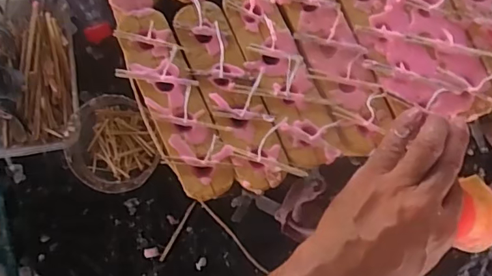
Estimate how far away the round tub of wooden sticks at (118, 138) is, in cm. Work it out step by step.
Opposite edges: (113, 94), (113, 194)
Actual span ≈ 11.5 cm
Span in pixels = 194 − 94 = 100 px
Focal length ≈ 480 px
Depth = focal length × actual span ÷ span in pixels = 480 × 11.5 ÷ 100 = 55.2 cm
